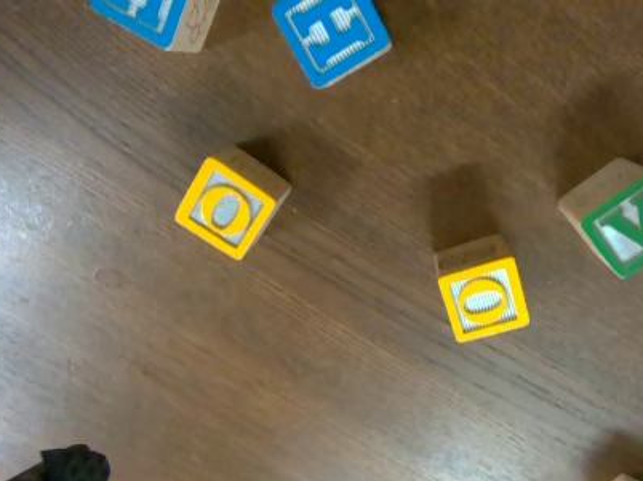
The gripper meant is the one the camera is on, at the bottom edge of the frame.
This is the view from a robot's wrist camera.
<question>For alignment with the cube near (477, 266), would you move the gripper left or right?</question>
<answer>Right</answer>
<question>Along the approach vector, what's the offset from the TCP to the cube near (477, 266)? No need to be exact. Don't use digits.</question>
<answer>Eleven centimetres</answer>
